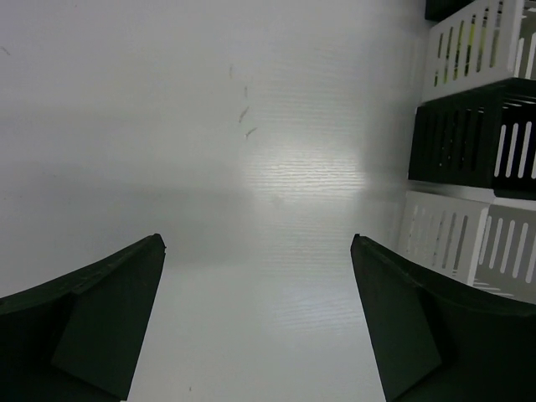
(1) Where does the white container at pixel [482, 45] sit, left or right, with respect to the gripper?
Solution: Right.
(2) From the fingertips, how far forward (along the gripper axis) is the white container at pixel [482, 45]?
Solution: 17.8 centimeters.
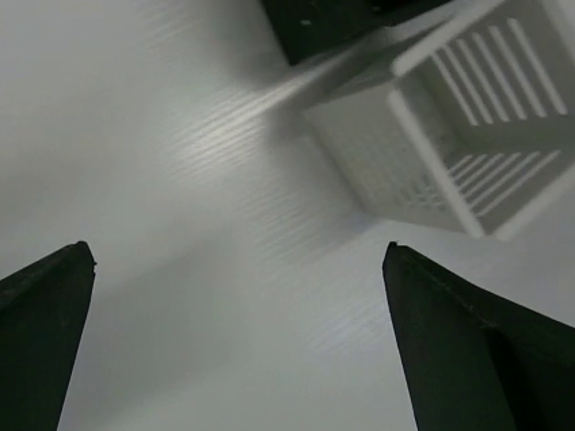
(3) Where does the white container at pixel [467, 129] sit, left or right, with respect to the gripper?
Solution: Right.
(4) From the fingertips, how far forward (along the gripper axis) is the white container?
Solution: 14.2 centimeters.
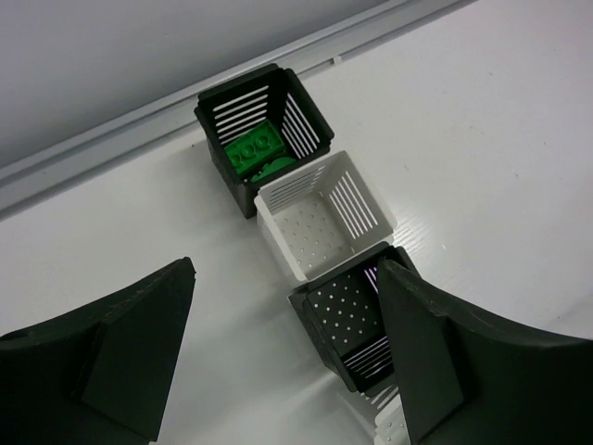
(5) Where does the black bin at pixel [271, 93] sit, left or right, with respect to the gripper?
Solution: Left.
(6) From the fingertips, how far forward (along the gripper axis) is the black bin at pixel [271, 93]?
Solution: 20.4 centimeters.
